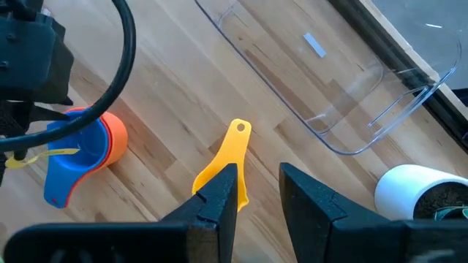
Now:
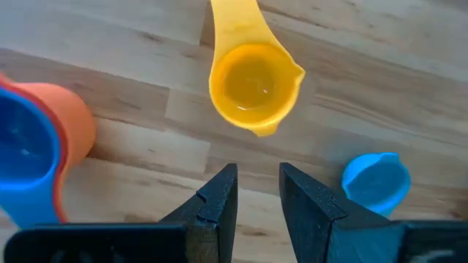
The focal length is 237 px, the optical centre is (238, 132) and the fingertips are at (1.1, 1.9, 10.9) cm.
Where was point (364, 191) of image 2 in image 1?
out of view
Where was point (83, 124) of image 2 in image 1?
[120, 148]
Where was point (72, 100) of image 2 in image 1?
[123, 131]
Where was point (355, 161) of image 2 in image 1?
out of view
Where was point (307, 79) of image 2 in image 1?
[249, 205]
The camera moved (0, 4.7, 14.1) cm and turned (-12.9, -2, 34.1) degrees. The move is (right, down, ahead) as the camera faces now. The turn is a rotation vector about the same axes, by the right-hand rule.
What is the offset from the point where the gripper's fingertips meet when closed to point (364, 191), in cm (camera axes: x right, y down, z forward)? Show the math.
Same point in image 1: out of view, so can't triangulate
Depth by eye ≈ 23.4 cm
Right of the camera = (x - centre x) * depth / focal length = (364 - 238) * 23.4 / 237 = 12.4 cm
Down from the camera = (y - centre y) * depth / focal length = (191 - 132) * 23.4 / 237 = 5.8 cm
Offset = (right, down, depth) - fingertips = (12.4, 5.8, 23.4) - (1.1, 1.9, 10.9) = (11.3, 3.9, 12.5) cm
Between the fingers? no
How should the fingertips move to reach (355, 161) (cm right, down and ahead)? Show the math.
Same point in image 1: out of view, so can't triangulate
Depth by eye ≈ 24.1 cm
Right of the camera = (x - centre x) * depth / focal length = (355 - 238) * 24.1 / 237 = 11.9 cm
Down from the camera = (y - centre y) * depth / focal length = (161 - 132) * 24.1 / 237 = 2.9 cm
Offset = (right, down, depth) - fingertips = (11.9, 2.9, 24.1) - (1.1, 1.9, 10.9) = (10.8, 1.0, 13.2) cm
Between the fingers? no
